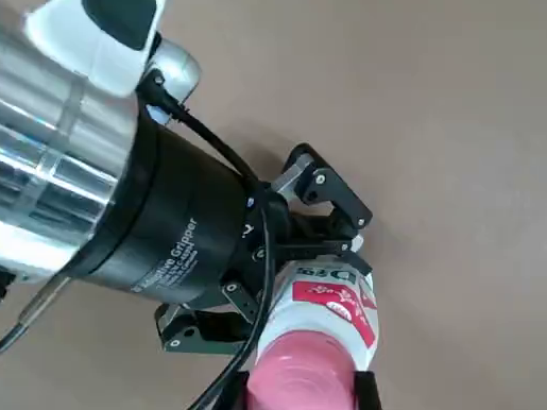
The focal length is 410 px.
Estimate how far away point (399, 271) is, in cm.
33.7
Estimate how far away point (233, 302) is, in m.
0.230
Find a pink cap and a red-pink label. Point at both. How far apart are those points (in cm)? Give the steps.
Pink cap: at (301, 385), depth ≈ 13.8 cm
Red-pink label: at (339, 297), depth ≈ 19.5 cm
Gap across the image ≈ 2.6 cm
Depth gap = 19.5 - 13.8 = 5.7 cm
Total distance = sqrt(gap across the image^2 + depth gap^2) = sqrt(2.6^2 + 5.7^2) = 6.3 cm
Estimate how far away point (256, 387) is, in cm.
13.9
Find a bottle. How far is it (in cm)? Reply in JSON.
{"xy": [320, 337], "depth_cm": 15.0}
